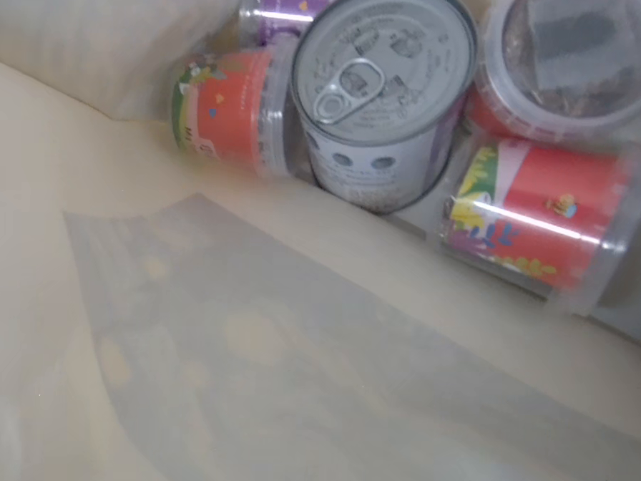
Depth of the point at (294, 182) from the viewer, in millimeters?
299
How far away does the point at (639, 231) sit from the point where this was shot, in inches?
10.1
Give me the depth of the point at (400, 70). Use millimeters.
241
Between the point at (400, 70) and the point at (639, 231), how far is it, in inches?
4.6
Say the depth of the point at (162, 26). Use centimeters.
24.7
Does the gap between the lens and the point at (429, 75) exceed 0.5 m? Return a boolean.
false
